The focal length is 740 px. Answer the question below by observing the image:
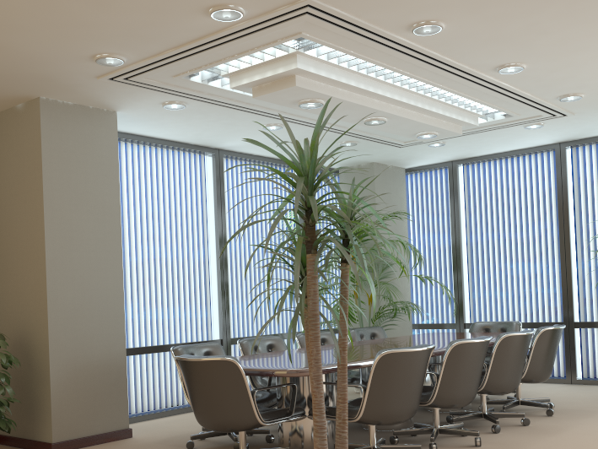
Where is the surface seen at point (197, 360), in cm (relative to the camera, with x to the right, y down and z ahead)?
(-69, 93, 501)

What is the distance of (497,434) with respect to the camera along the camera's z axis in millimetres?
6197

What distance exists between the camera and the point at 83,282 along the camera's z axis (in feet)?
21.6

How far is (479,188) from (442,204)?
608 mm

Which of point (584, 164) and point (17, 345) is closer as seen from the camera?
point (17, 345)

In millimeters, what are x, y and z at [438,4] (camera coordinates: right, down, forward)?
(879, -1381, 4832)

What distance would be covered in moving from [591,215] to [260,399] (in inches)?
208

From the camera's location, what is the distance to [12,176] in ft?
22.1

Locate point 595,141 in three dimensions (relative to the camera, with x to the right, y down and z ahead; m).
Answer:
(3.62, -1.01, 9.21)

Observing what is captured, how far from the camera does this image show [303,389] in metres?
5.74

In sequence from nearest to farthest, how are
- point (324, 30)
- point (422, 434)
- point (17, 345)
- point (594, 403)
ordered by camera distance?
point (324, 30) → point (422, 434) → point (17, 345) → point (594, 403)

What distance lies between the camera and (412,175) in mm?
11046

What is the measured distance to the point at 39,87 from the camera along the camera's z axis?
6.20 metres

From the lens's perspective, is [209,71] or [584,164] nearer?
[209,71]

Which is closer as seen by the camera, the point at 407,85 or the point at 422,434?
the point at 422,434

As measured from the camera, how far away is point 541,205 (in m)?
9.72

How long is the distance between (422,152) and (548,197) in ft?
5.61

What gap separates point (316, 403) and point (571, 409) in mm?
5097

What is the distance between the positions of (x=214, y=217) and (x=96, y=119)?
2323mm

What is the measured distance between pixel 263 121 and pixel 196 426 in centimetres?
314

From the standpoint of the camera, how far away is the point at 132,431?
709 centimetres

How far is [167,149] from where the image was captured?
28.0ft

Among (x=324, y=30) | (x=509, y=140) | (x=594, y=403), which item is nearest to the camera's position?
(x=324, y=30)
